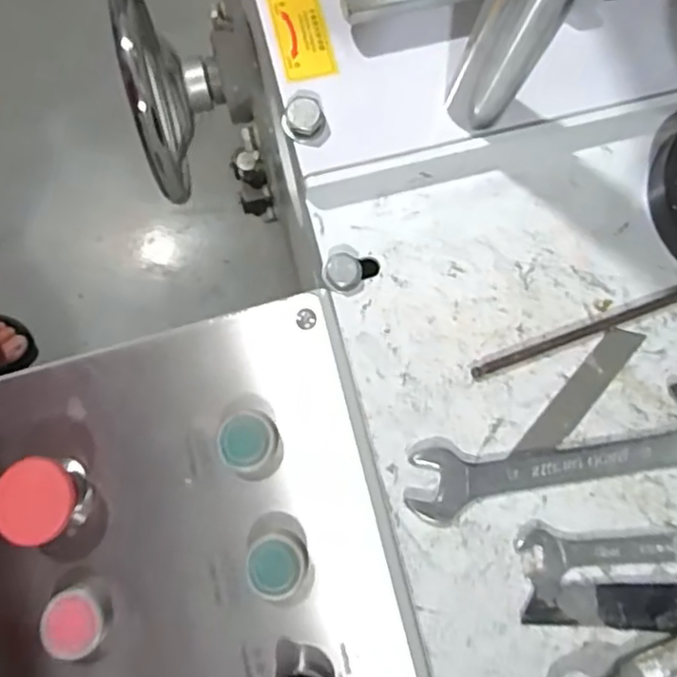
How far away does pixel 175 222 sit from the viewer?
1085mm

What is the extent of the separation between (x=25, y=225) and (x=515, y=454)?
923 millimetres

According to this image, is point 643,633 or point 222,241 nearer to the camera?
point 643,633

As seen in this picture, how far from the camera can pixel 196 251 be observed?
3.534 feet

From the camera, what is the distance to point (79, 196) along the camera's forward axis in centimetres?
107.8

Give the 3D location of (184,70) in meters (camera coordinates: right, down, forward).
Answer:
(-0.123, -0.217, 0.527)

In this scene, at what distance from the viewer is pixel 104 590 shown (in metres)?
0.370

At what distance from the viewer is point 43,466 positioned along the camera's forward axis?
34.7 cm

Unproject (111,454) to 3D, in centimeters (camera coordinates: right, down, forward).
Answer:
(-11.8, 5.7, 37.7)

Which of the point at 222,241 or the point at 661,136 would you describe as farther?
the point at 222,241

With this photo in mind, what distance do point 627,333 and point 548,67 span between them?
0.156 metres

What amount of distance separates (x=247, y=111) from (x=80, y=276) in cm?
60.0

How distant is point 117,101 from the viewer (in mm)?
1148

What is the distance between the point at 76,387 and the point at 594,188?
1.007ft

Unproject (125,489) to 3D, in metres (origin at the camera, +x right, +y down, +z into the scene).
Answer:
(-0.110, 0.074, 0.375)

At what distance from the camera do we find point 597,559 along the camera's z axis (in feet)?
1.178

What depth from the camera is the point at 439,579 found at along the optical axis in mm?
356

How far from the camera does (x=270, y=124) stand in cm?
51.9

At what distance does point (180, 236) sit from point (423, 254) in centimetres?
77.8

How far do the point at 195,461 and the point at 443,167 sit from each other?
20.7 centimetres
